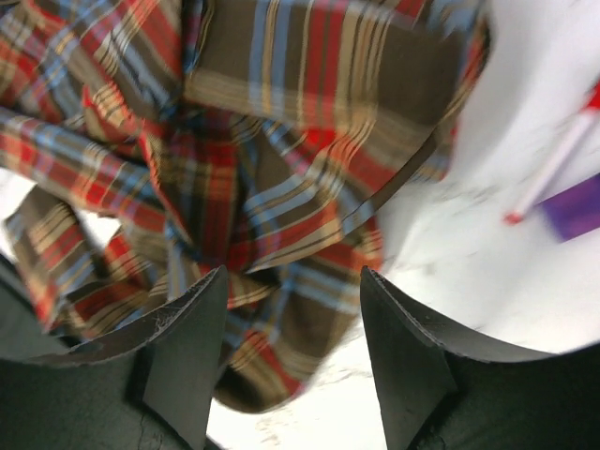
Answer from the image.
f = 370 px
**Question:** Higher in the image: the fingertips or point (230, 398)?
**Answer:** In the image, the fingertips appear higher than point (230, 398).

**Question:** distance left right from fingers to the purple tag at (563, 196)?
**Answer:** Roughly 15.2 centimeters to the right for the purple tag at (563, 196).

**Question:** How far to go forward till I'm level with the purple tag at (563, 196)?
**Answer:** Looks like 6.4 centimeters.

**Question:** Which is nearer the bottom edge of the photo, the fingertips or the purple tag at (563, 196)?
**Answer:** The fingertips are closer to the bottom edge than the purple tag at (563, 196).

